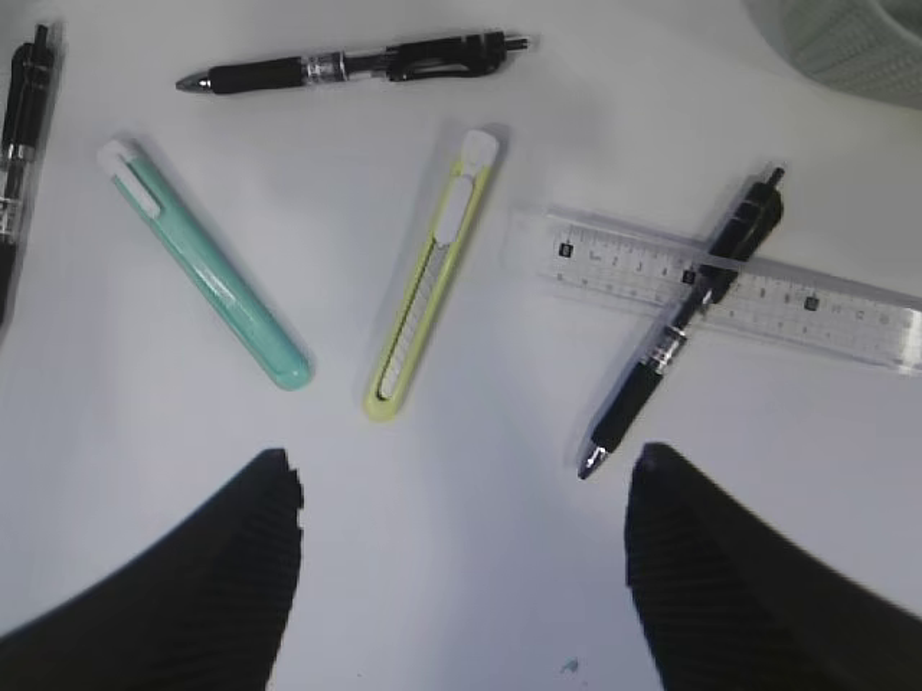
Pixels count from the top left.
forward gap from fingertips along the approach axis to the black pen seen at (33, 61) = 22.7 centimetres.
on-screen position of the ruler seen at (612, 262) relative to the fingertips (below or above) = Above.
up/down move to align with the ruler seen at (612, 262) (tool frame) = Down: 2.2 centimetres.
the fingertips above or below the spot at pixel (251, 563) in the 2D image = Above.
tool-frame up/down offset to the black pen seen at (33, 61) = Up: 4.8 centimetres.
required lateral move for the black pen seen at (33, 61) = Left.
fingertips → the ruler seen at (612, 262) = 17.4 centimetres.
